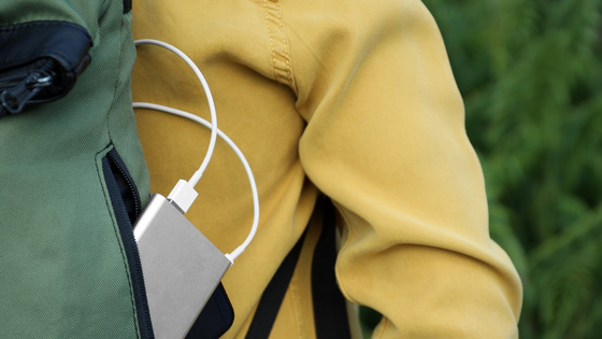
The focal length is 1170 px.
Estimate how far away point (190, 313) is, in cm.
81.4
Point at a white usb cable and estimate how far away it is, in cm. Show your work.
Position in the image: (188, 187)
Opposite edges: (160, 41), (242, 252)
Size in pixels = sqrt((242 - 160)**2 + (252 - 41)**2) = 226 px
Physical size ~ 15.8 cm
Depth = focal length * physical size / size in pixels = 1170 * 15.8 / 226 = 81.8 cm
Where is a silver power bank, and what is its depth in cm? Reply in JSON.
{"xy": [174, 271], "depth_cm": 80.5}
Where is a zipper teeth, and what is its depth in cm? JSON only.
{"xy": [141, 286], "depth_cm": 76.4}
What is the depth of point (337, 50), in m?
0.82
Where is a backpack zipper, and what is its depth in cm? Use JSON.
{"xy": [11, 107], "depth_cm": 71.3}
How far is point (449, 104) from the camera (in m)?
0.87
